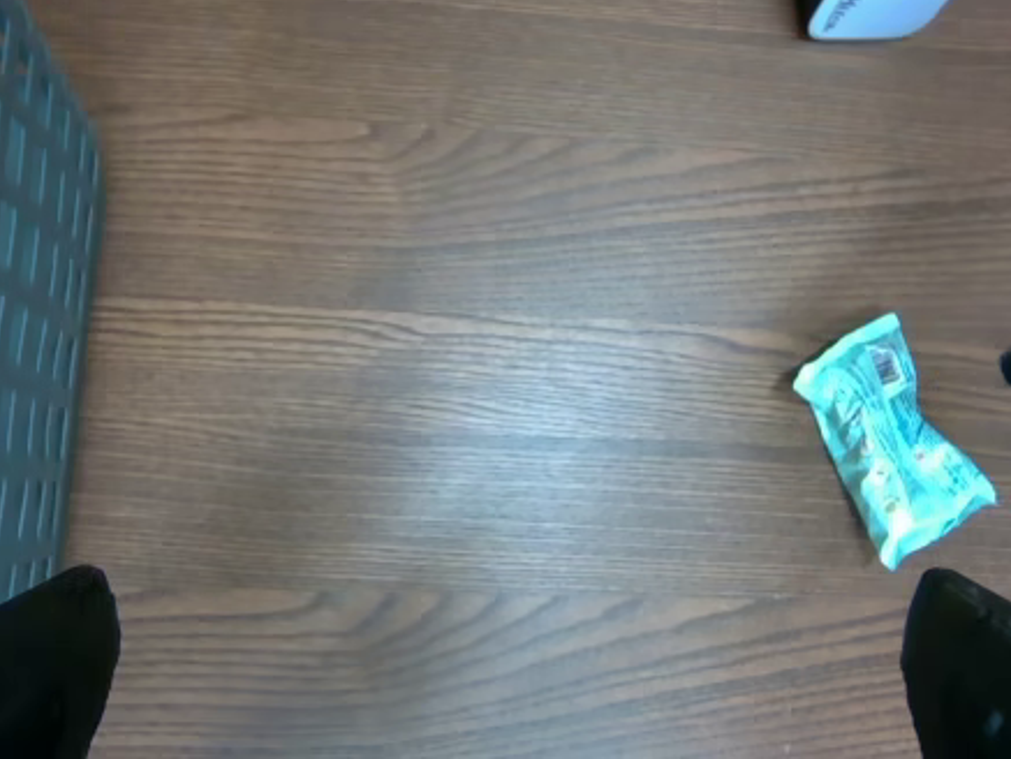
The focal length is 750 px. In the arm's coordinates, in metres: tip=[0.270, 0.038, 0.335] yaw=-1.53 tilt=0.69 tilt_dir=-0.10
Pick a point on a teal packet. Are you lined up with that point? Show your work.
Teal packet: at (919, 489)
Going straight down, the gripper lands at: (427, 534)
Error right in the image ≈ 0.287 m
Error up in the image ≈ 0.027 m
Image right, in the arm's axes = (cos(yaw), sin(yaw)) = (cos(-1.53), sin(-1.53)) = (0.041, -0.999)
Image up, in the arm's axes = (-sin(yaw), cos(yaw)) = (0.999, 0.041)
Move = error right × image right + error up × image up = 0.287 × (0.041, -0.999) + 0.027 × (0.999, 0.041) = (0.039, -0.286) m
Goal = tip + move = (0.270, 0.038) + (0.039, -0.286) = (0.309, -0.248) m
Distance to move = √(0.039² + (-0.286)²) = 0.289 m
Lined up (within 0.02 m)? 0.289 ≥ 0.02, so no
